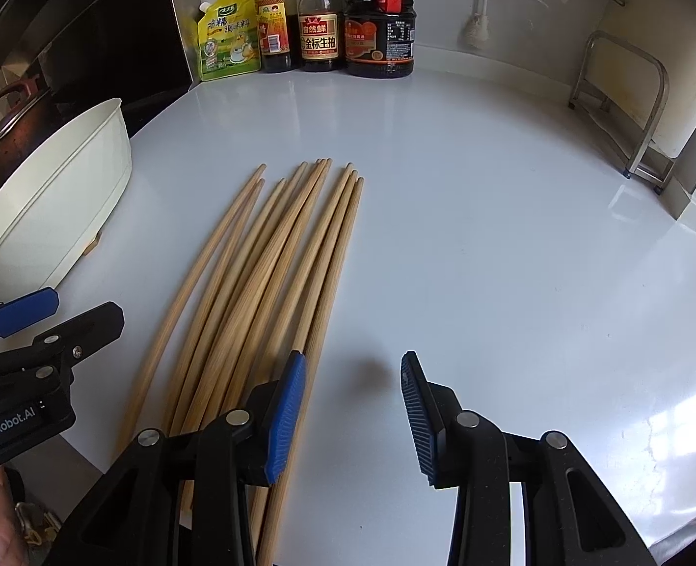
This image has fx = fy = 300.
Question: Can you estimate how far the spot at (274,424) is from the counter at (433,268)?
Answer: About 0.120 m

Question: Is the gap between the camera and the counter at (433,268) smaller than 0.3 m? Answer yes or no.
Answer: Yes

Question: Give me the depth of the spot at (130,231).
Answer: About 0.196 m

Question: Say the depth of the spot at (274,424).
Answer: About 0.076 m

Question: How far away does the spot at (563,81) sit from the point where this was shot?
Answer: About 0.324 m

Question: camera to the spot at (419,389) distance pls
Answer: About 0.091 m

